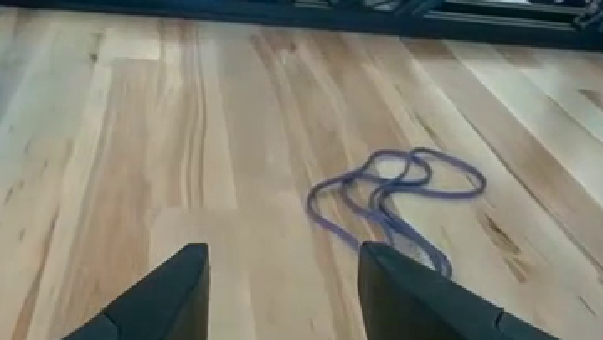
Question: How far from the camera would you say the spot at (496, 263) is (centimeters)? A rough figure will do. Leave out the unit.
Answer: 28

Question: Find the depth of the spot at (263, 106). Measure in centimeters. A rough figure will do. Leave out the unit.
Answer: 37

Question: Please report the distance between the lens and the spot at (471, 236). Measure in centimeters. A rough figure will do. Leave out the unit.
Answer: 30

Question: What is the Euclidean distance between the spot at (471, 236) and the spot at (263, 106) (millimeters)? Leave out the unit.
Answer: 158

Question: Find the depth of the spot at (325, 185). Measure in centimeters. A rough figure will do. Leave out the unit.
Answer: 31

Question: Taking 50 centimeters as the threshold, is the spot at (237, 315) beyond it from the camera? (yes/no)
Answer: No

